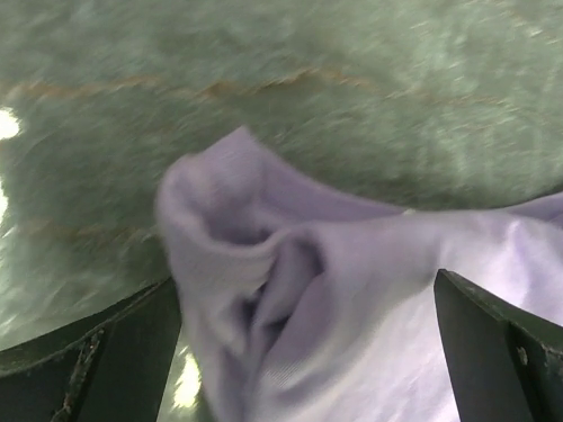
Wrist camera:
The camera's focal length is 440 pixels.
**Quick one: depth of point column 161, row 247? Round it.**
It's roughly 6 inches from the lens.

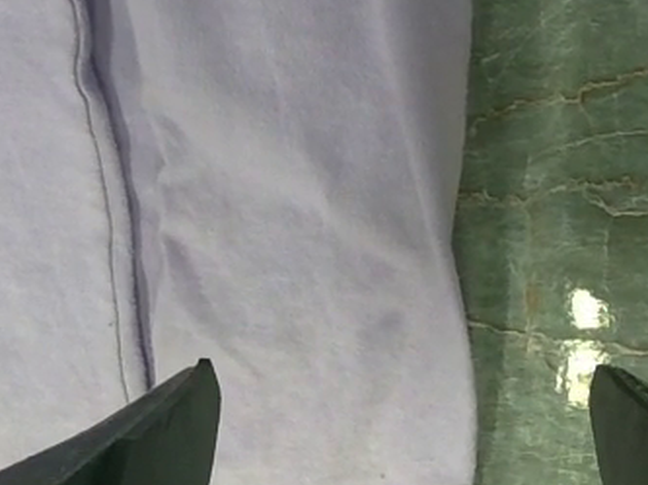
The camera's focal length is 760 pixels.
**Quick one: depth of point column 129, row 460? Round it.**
It's roughly 4 inches from the lens.

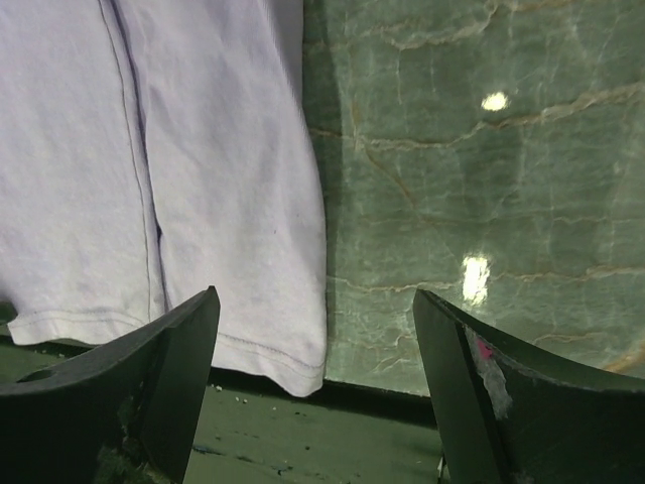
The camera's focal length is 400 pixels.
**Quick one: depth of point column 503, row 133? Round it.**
It's roughly 6 inches from the lens.

